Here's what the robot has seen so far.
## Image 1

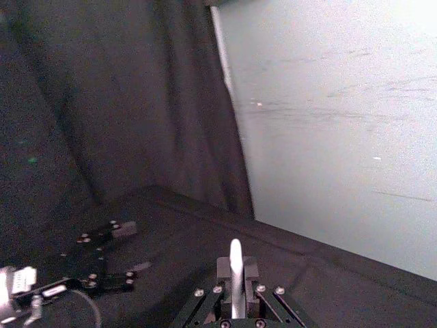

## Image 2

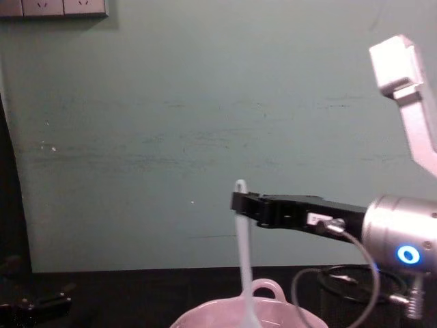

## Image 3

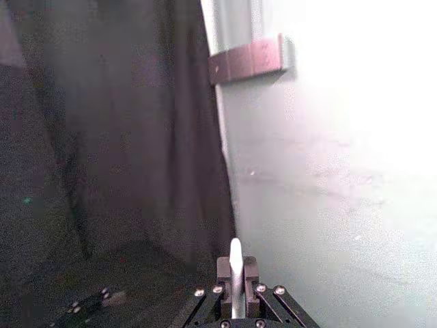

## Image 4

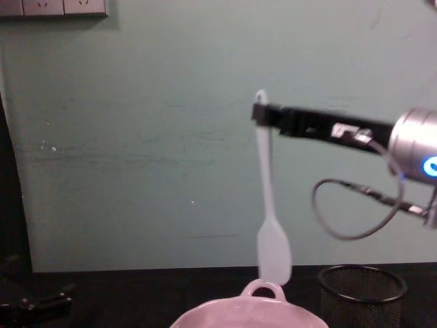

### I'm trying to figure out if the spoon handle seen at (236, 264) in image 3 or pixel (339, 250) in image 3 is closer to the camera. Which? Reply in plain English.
Looks like the spoon handle seen at (236, 264) in image 3.

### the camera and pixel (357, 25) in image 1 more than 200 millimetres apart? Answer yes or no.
yes

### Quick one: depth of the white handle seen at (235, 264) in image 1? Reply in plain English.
Somewhere near 142 millimetres.

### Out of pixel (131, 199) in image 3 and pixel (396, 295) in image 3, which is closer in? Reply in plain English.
The nearer one is pixel (396, 295) in image 3.

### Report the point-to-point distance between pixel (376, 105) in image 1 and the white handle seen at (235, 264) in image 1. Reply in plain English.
Roughly 591 millimetres in a straight line.

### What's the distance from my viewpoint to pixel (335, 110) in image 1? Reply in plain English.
The camera is 655 millimetres from pixel (335, 110) in image 1.

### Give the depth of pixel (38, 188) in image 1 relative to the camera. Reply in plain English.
Its depth is about 677 millimetres.

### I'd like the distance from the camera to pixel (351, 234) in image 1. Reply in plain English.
The depth is 758 millimetres.

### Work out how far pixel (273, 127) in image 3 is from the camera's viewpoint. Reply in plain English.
Approximately 778 millimetres.

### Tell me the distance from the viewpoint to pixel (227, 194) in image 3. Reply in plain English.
917 millimetres from the camera.

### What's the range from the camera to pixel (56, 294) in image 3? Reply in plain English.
I'd estimate 648 millimetres.

